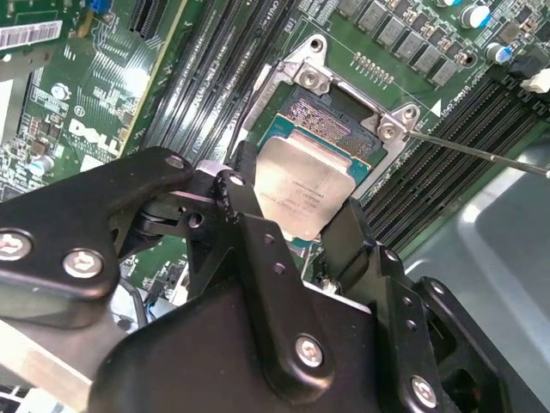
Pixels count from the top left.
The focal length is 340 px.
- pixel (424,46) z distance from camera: 14.7 centimeters
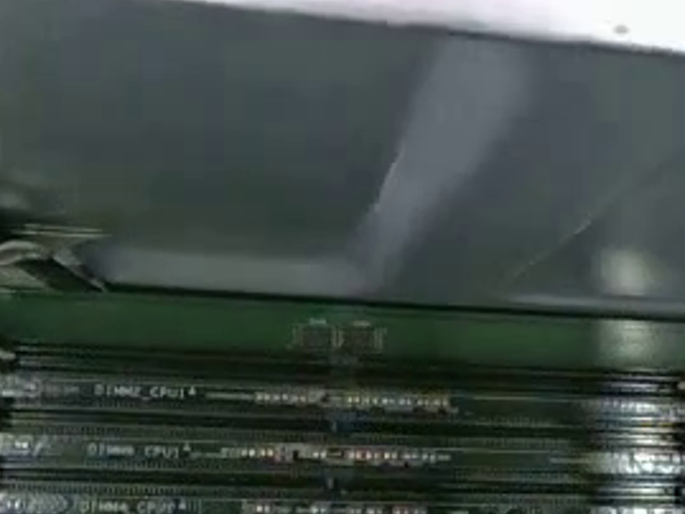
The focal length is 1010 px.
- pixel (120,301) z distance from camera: 19.9 centimeters
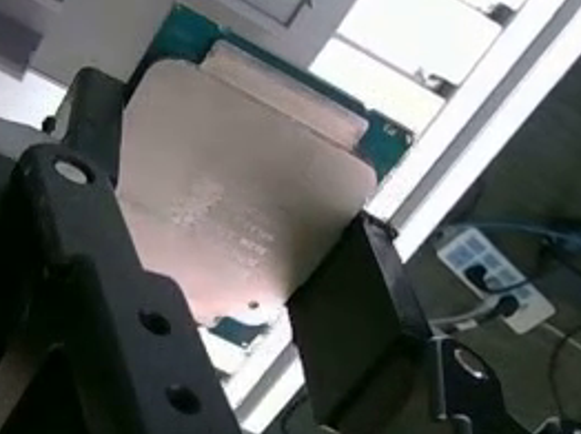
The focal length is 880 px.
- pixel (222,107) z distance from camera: 13.6 centimeters
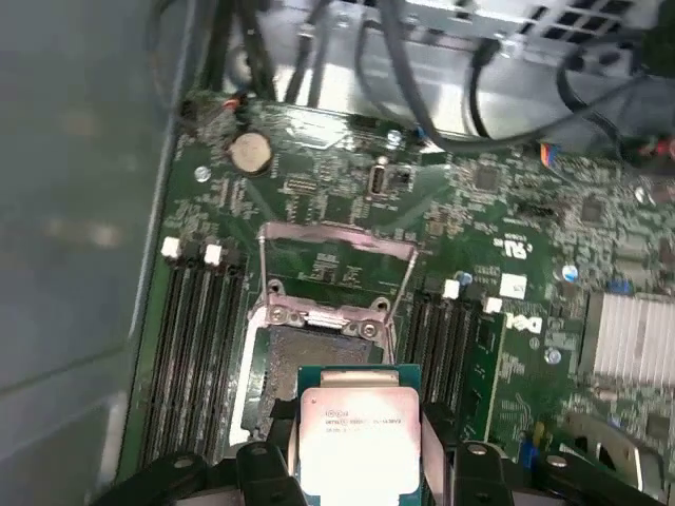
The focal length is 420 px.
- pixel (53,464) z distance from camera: 16.4 centimeters
